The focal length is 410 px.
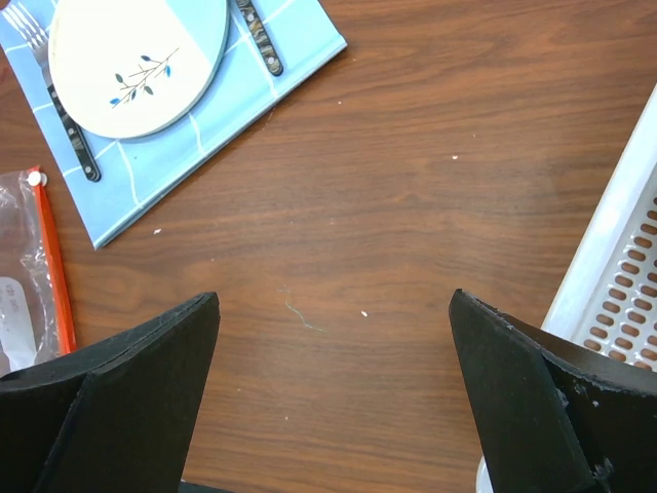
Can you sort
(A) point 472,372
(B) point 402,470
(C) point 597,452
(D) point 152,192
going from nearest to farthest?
(C) point 597,452
(A) point 472,372
(B) point 402,470
(D) point 152,192

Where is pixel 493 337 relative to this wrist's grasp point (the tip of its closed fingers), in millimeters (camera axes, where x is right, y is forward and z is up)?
(44, -40, -5)

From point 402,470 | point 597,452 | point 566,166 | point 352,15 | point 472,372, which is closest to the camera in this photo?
point 597,452

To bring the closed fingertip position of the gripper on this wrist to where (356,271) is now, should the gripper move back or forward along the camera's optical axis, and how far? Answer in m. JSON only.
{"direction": "forward", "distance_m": 0.175}

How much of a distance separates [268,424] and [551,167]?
11.82 inches

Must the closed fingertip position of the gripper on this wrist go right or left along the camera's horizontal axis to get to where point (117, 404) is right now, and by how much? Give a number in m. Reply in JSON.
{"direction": "left", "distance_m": 0.043}

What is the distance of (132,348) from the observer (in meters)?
0.09

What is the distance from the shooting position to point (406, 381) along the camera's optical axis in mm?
310

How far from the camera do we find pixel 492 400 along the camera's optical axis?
111 millimetres

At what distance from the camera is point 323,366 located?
1.079 feet

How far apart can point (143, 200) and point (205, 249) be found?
0.252 ft

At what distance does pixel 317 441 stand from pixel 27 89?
0.46m

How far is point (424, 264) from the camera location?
1.016 feet

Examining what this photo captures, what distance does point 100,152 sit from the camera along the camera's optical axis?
0.40 meters

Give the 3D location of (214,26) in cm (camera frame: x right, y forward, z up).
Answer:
(-11.1, 36.2, 20.5)

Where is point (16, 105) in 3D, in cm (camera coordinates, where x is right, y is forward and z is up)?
(-35.5, 44.3, 16.4)

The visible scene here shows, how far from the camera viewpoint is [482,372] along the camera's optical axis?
118mm

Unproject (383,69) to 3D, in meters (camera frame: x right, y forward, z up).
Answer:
(0.038, 0.326, 0.149)

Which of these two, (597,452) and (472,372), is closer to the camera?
(597,452)

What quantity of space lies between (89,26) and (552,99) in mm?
438

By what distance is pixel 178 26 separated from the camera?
1.226ft

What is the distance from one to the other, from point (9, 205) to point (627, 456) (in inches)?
21.90

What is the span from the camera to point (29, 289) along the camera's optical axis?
42.4 centimetres

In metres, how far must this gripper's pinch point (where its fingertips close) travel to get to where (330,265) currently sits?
0.18

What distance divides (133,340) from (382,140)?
0.876 ft

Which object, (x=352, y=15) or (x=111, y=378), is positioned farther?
(x=352, y=15)

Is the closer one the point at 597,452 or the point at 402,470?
the point at 597,452
